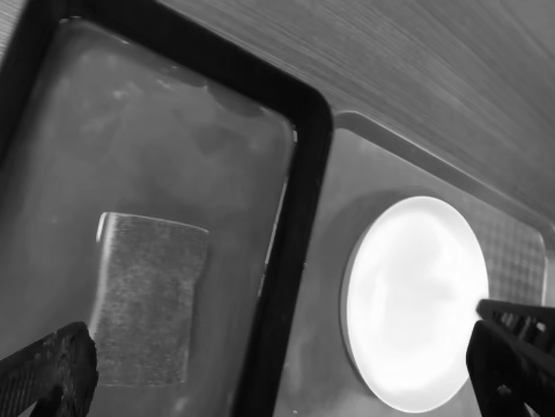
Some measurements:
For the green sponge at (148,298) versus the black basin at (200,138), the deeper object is the black basin.
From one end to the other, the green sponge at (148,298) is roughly 89 millimetres.
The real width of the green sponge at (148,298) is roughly 51 millimetres.
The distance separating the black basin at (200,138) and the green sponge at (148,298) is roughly 110 millimetres.
